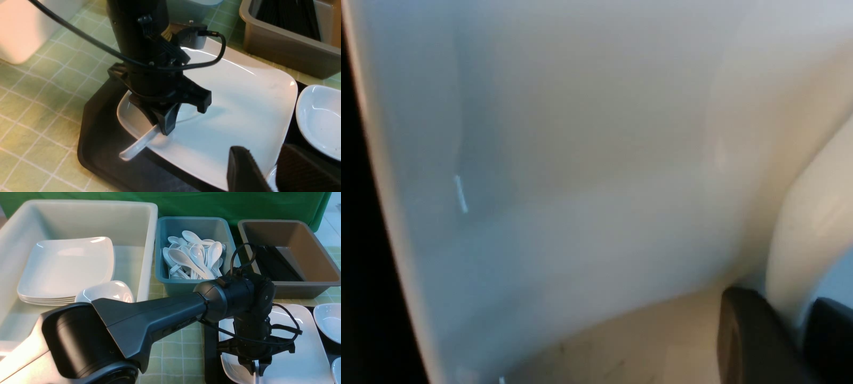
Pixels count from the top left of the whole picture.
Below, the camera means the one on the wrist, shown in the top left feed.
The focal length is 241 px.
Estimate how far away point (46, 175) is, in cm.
33.2
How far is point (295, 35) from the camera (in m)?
0.378
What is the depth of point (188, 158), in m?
0.354
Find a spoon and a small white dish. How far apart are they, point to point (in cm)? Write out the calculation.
Spoon: pixel (137, 148), depth ≈ 32.8 cm
Small white dish: pixel (317, 114), depth ≈ 40.6 cm
Gap in the image plane ≈ 29.2 cm
Depth gap = 40.6 - 32.8 = 7.8 cm
Total distance = √(gap in the image plane² + depth gap²) = √(29.2² + 7.8²) = 30.2 cm
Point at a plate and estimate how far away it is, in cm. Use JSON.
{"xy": [239, 111], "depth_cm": 40.0}
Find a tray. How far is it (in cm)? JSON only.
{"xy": [101, 138], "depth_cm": 36.0}
